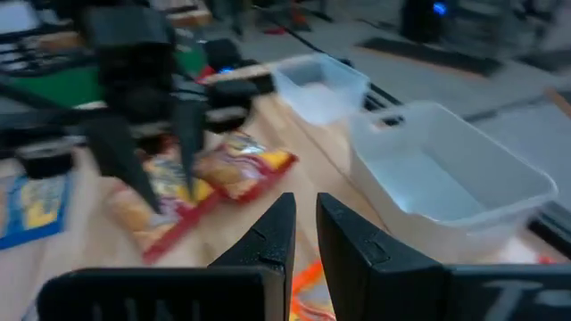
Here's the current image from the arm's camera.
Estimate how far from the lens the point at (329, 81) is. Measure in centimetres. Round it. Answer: It's roughly 63 centimetres from the lens.
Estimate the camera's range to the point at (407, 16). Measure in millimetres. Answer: Approximately 3483 millimetres.
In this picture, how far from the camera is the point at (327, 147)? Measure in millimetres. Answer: It's about 479 millimetres away.
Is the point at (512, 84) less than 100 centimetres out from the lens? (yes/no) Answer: no
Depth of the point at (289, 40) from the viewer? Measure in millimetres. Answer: Around 3934 millimetres.
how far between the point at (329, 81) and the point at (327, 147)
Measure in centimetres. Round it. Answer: Roughly 21 centimetres in a straight line.
